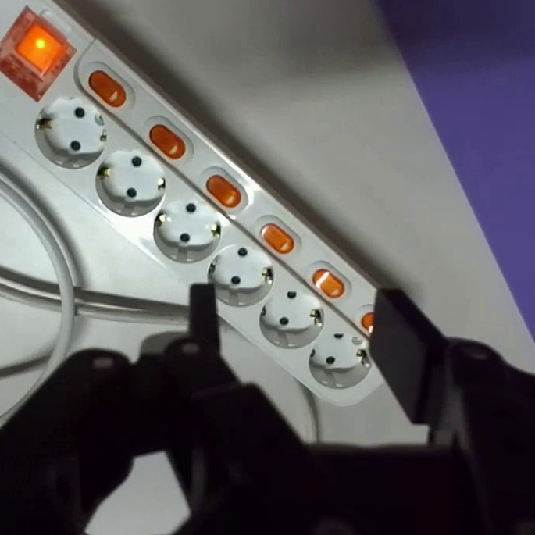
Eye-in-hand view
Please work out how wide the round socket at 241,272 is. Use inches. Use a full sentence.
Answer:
The real-world width of the round socket at 241,272 is close to 1.6 in.
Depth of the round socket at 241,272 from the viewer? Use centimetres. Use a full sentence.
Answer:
Looking through the camera, the round socket at 241,272 is about 34.8 cm away.
